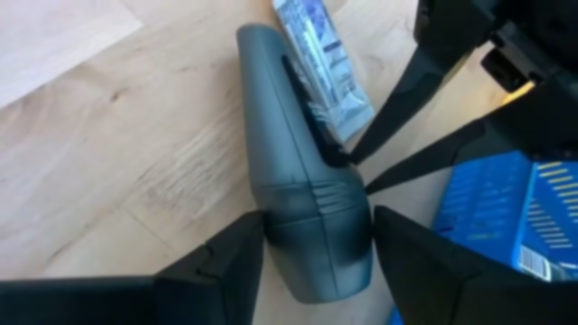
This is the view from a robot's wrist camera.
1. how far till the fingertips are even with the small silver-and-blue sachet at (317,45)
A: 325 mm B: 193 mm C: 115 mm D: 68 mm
D: 68 mm
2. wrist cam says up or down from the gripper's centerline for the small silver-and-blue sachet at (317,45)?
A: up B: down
A: up
